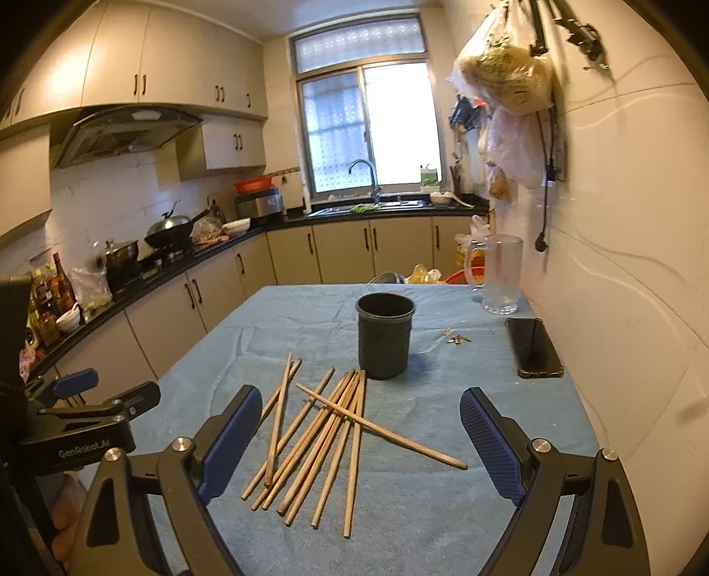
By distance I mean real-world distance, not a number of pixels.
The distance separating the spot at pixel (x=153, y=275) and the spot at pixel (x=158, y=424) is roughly ninety-nine centimetres.
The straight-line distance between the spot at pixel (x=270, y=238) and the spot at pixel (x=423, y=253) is one hundred one centimetres.
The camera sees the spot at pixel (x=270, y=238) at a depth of one hundred seventy-four centimetres.
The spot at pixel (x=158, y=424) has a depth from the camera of thirty-one centimetres.
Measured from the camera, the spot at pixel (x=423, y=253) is one hundred fifty-six centimetres away.
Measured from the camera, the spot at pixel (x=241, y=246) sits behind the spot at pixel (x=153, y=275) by fifty-one centimetres.
